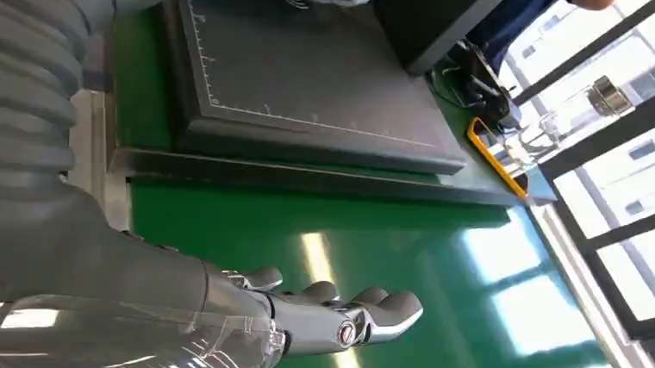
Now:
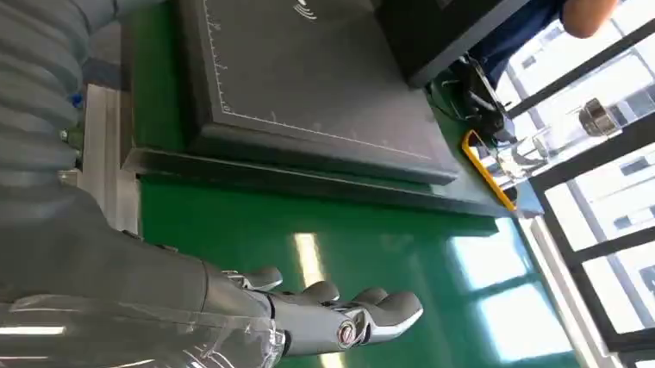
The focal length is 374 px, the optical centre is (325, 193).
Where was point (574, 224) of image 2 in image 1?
[585, 211]
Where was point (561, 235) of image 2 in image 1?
[573, 223]
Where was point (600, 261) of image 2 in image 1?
[614, 248]
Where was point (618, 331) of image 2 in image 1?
[638, 318]
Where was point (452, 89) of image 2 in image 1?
[453, 76]
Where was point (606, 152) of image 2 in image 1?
[613, 137]
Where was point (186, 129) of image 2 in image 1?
[174, 126]
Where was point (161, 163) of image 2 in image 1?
[150, 164]
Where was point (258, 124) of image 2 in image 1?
[250, 117]
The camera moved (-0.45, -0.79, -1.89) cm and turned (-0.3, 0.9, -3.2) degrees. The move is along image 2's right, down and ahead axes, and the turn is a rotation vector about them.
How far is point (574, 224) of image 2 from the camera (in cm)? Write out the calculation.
In image 1: (585, 211)
Lens distortion: small
Corrected for the turn = (585, 211) rotated by (0.3, -0.9, 3.2) degrees = (575, 223)
Shift in x = 575 - 574 = 1 px, too small to triangulate
Estimated depth ≈ 294.2 cm
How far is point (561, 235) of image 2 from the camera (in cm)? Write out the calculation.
In image 1: (573, 223)
Lens distortion: small
Corrected for the turn = (573, 223) rotated by (0.3, -0.9, 3.2) degrees = (563, 234)
Shift in x = 563 - 561 = 2 px, too small to triangulate
Estimated depth ≈ 293.7 cm
